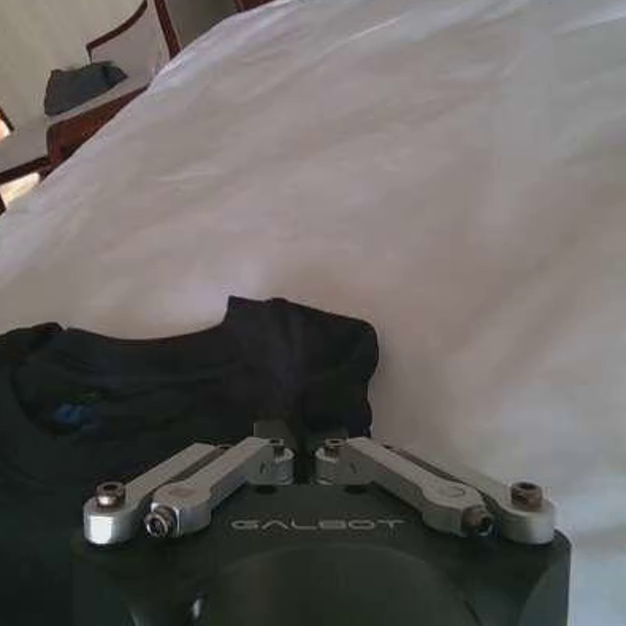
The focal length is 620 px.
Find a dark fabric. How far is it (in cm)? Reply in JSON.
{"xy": [70, 86], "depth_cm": 345.8}
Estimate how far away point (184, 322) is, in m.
0.335
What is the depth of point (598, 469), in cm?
17.9
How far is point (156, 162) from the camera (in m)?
0.622
